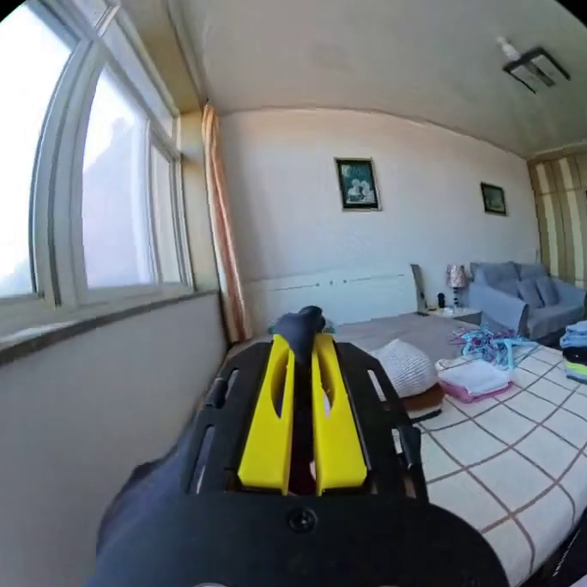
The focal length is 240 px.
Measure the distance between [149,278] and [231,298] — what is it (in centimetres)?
93.2

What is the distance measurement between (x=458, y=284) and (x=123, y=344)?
10.891ft

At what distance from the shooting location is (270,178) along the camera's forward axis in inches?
103.97

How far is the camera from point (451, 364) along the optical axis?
112.0 centimetres

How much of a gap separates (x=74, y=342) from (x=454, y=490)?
41.17 inches

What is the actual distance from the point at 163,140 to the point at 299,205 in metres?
1.566

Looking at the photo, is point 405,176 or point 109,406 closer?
point 109,406

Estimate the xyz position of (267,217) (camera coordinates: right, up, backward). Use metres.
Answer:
(-0.290, 0.860, -2.671)

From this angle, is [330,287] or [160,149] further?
[330,287]

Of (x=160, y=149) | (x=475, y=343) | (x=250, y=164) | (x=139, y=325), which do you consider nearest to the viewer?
(x=139, y=325)

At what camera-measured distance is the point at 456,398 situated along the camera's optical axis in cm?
84.9

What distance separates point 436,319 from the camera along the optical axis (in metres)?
2.188

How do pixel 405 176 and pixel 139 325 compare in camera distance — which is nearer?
pixel 139 325

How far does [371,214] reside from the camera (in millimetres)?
2770

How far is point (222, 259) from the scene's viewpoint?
87.07 inches

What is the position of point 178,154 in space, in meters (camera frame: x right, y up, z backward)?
(-1.162, 1.475, -2.145)

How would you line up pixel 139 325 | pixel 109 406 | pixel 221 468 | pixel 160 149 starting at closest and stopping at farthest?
1. pixel 221 468
2. pixel 109 406
3. pixel 139 325
4. pixel 160 149

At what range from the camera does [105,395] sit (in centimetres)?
48.8

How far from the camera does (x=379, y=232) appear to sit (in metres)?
2.788

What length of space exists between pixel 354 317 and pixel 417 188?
74.43 inches

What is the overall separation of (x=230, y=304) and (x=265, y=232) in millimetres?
936

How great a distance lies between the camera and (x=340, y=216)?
9.008 ft

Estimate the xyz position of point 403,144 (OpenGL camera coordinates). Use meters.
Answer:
(1.433, 2.028, -2.734)
